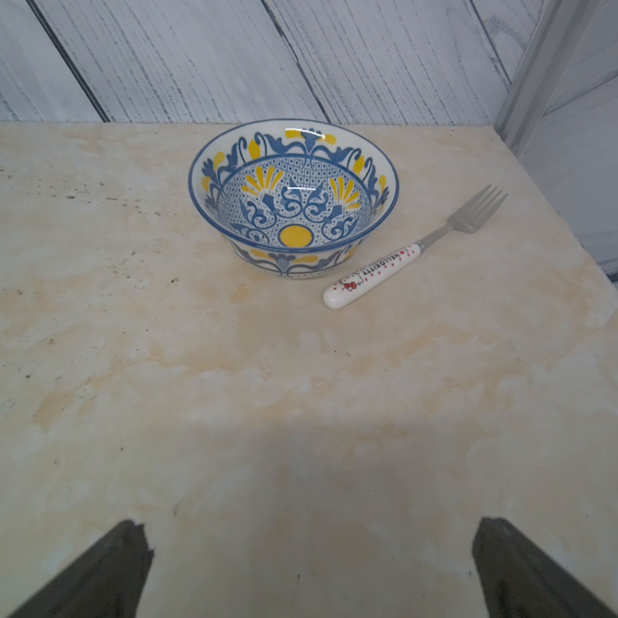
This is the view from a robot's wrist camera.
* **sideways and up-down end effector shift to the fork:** 5.7 centimetres to the right; 2.1 centimetres up
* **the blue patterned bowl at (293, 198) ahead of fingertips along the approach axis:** 18.4 centimetres
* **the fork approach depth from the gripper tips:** 15.9 centimetres
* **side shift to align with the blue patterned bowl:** 1.7 centimetres to the left
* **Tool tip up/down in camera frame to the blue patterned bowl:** up
